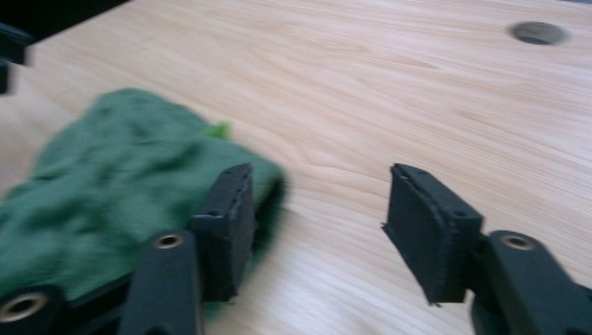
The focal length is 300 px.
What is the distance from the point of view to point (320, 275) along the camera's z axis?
0.545 feet

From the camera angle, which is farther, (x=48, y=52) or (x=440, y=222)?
(x=48, y=52)

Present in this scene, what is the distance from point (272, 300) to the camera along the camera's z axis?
0.524 feet

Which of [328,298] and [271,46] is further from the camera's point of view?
[271,46]

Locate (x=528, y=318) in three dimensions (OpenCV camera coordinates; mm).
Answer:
(38, 25, 49)

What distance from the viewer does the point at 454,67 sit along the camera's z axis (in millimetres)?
279

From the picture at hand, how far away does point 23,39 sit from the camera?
0.212 meters

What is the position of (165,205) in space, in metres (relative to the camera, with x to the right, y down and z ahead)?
(-0.058, 0.017, 0.135)

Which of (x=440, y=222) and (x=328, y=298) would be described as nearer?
(x=440, y=222)

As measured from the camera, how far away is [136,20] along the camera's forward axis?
43.9 cm

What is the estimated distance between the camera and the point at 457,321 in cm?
14.4

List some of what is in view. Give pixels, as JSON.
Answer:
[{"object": "small bright-green tag", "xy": [218, 129]}]

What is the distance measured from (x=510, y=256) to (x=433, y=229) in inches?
0.65

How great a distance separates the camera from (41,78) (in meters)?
0.352

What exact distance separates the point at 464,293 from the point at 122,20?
1.760 feet

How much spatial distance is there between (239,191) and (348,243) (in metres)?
0.110

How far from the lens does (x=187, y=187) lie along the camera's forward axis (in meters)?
0.144

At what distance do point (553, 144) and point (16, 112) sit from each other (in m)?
0.478
